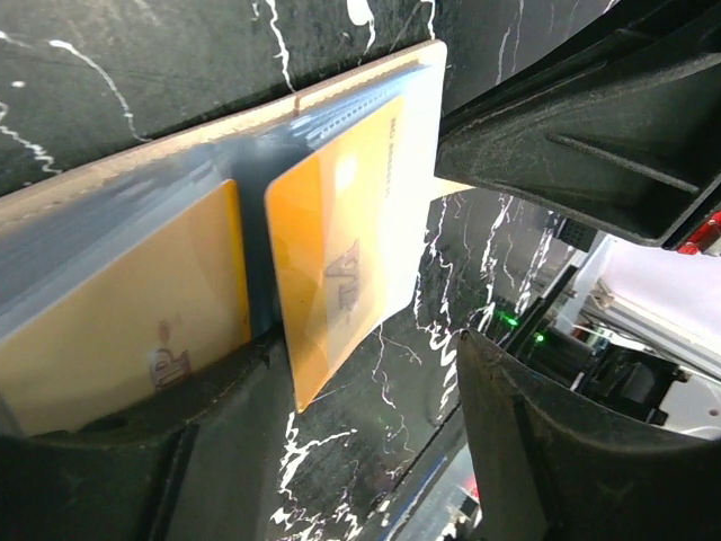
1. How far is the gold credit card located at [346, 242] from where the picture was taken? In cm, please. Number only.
13.2
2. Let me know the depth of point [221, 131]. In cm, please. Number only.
9.9
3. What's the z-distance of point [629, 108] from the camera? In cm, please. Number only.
13.4
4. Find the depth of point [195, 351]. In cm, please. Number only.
10.6
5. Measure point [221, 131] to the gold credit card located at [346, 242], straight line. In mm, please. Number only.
46
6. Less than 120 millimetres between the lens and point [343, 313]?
Nope.
